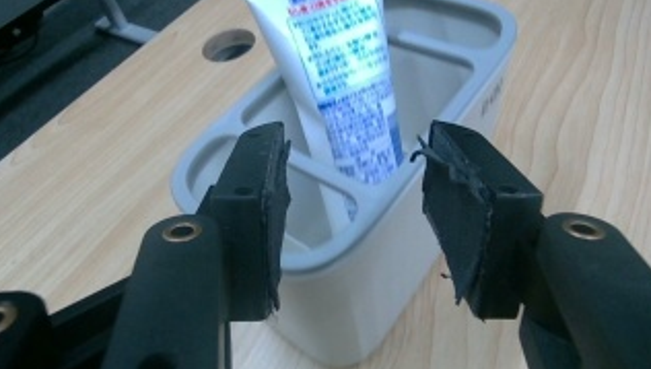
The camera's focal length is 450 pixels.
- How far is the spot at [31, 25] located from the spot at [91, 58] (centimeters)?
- 43.2 cm
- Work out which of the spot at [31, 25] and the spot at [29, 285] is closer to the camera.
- the spot at [29, 285]
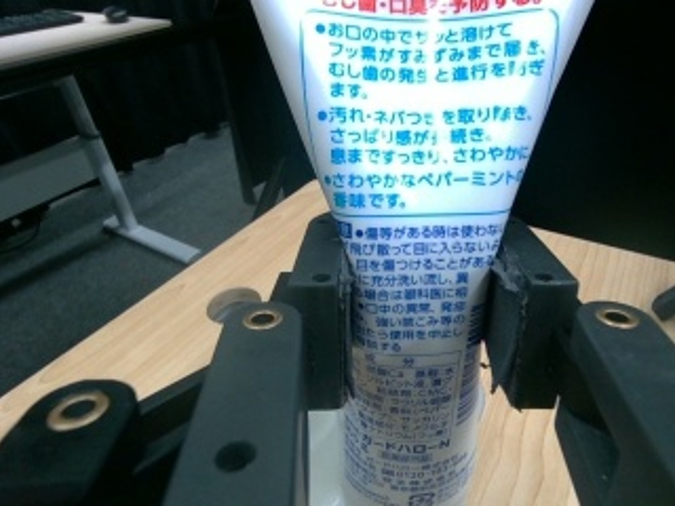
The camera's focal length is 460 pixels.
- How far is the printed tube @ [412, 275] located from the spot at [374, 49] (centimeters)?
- 4.2 cm
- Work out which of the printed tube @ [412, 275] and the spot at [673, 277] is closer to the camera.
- the printed tube @ [412, 275]
